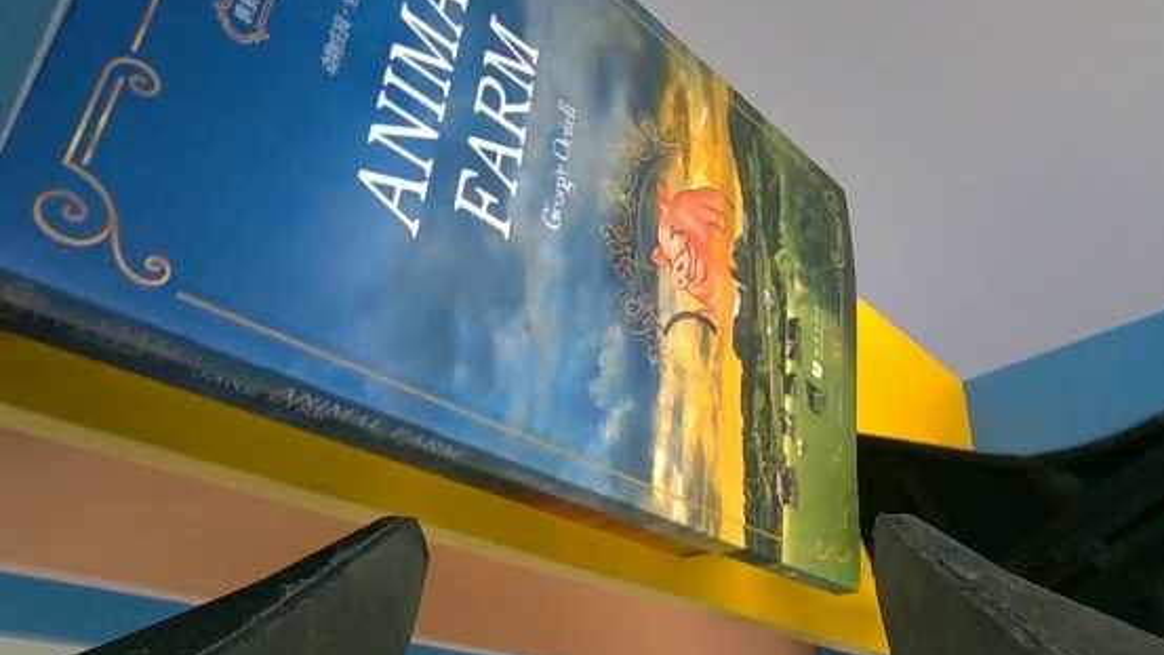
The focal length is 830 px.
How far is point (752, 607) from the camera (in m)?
0.308
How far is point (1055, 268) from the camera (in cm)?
72.2
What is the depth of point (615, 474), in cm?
19.2
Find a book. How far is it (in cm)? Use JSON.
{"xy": [390, 186], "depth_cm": 16.3}
